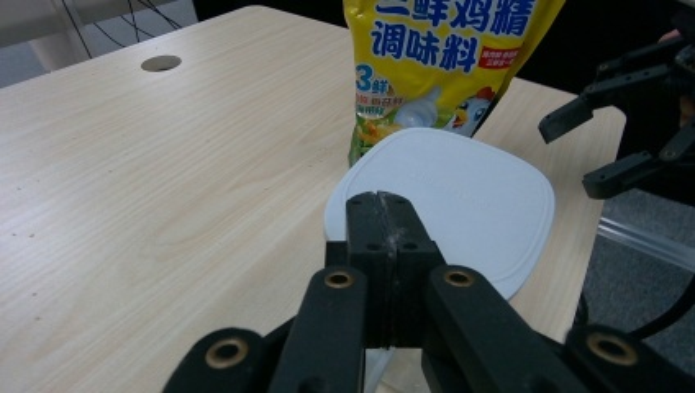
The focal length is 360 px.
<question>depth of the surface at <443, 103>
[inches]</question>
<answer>The camera is separated from the surface at <443, 103> by 10.0 inches.</answer>
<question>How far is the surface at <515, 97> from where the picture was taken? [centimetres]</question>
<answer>The range from the camera to the surface at <515, 97> is 43.5 centimetres.</answer>
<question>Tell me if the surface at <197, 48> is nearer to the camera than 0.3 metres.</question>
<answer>Nope.</answer>
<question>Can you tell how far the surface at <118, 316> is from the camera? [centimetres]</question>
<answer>The estimated depth of the surface at <118, 316> from the camera is 22.0 centimetres.</answer>
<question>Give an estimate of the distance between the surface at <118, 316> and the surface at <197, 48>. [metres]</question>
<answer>The distance of the surface at <118, 316> from the surface at <197, 48> is about 0.415 metres.</answer>
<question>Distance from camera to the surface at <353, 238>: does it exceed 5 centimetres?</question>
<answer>Yep.</answer>
